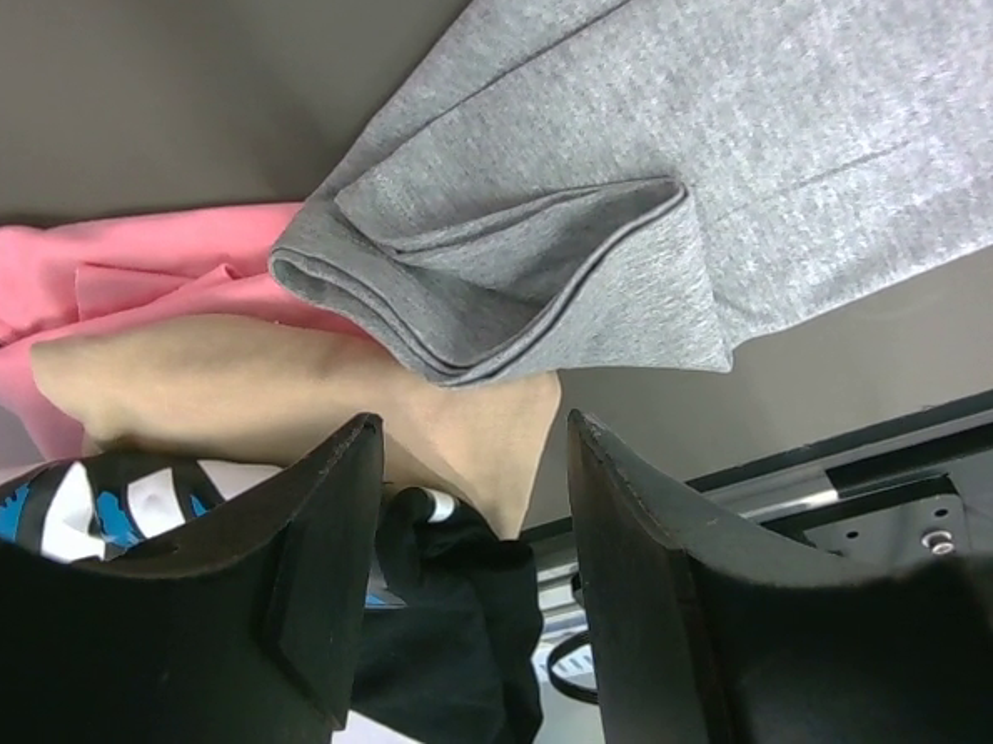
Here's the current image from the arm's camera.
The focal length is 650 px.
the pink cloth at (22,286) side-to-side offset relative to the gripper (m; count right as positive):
-0.164
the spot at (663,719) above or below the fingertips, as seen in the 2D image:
below
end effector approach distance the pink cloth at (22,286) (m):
0.085
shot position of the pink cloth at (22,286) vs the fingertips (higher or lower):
higher
